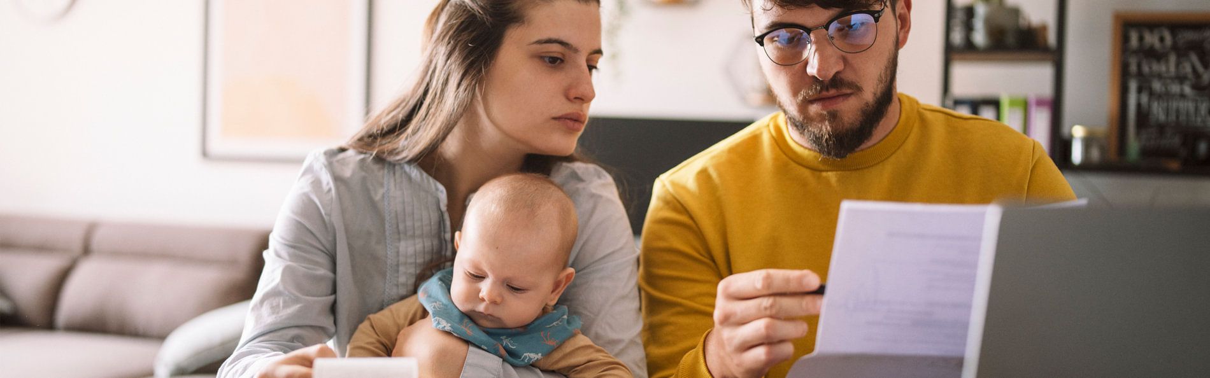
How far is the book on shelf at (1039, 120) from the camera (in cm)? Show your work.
Opposite edges: (1048, 95), (1046, 152)
Actual span ≈ 17.8 cm
Span in the image = √((1048 − 1046)² + (152 − 95)²) = 57 px
Focal length ≈ 870 px
Distance from the camera = focal length × actual span / span in the image = 870 × 17.8 / 57 = 271.7 cm
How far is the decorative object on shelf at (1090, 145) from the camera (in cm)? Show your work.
Opposite edges: (1084, 125), (1084, 166)
Actual span ≈ 12.7 cm
Span in the image = 166 − 125 = 41 px
Distance from the camera = focal length × actual span / span in the image = 870 × 12.7 / 41 = 269.5 cm
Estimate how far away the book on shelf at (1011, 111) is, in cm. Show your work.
Opposite edges: (1018, 95), (1018, 131)
Actual span ≈ 11.6 cm
Span in the image = 131 − 95 = 36 px
Distance from the camera = focal length × actual span / span in the image = 870 × 11.6 / 36 = 280.3 cm
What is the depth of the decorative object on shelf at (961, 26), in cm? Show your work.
Opposite edges: (962, 3), (962, 49)
Actual span ≈ 14.8 cm
Span in the image = 49 − 3 = 46 px
Distance from the camera = focal length × actual span / span in the image = 870 × 14.8 / 46 = 279.9 cm
